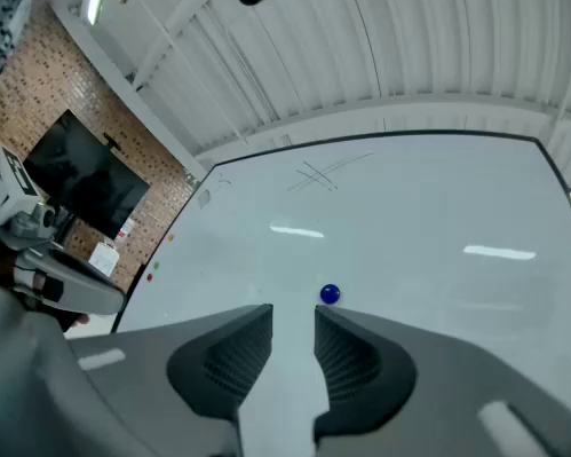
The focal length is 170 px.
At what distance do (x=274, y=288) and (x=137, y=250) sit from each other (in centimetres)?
283.5

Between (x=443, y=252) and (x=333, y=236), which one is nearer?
(x=443, y=252)

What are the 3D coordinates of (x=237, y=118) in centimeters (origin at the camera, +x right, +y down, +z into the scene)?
(-61.4, -136.5, 188.8)

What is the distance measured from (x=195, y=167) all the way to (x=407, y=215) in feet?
10.215

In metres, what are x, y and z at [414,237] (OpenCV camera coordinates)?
(0.199, 0.017, 0.228)

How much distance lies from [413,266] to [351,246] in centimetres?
9.9

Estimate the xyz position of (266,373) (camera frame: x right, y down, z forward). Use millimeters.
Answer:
(-31, 217, 218)

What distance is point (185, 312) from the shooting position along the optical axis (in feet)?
1.182

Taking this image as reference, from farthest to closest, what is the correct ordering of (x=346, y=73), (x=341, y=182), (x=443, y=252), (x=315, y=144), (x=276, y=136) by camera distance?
1. (x=276, y=136)
2. (x=346, y=73)
3. (x=315, y=144)
4. (x=341, y=182)
5. (x=443, y=252)

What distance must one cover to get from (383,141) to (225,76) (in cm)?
198.4

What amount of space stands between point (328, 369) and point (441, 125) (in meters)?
2.064

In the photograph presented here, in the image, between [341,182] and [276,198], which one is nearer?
[341,182]

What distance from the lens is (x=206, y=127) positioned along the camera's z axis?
2154 mm

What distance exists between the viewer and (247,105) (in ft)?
5.588

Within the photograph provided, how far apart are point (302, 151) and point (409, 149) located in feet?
0.994

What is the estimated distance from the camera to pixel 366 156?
1.214 ft

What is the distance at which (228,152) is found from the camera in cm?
230.6

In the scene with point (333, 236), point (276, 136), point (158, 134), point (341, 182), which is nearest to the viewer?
point (333, 236)

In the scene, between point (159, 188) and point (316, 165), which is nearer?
point (316, 165)

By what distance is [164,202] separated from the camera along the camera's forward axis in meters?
2.363

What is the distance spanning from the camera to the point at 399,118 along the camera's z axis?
126.6 centimetres

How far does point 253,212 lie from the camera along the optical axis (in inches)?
17.58

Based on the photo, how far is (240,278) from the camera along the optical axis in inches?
13.51
